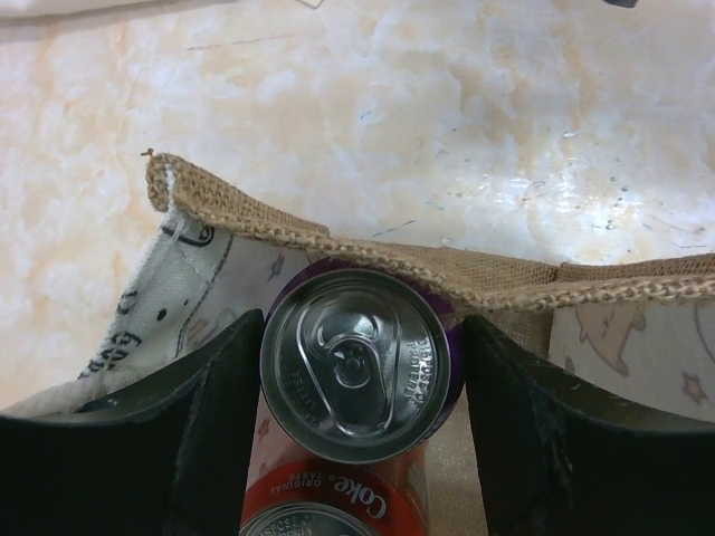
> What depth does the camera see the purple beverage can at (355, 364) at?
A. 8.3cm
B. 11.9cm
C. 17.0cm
B
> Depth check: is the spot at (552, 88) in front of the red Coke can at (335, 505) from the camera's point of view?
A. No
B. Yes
A
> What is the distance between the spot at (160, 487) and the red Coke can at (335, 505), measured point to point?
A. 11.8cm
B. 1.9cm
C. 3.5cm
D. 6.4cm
D
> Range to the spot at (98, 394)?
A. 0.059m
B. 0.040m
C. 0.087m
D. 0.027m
C
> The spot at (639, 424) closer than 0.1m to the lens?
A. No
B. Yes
B
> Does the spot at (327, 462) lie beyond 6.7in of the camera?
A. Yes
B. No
B
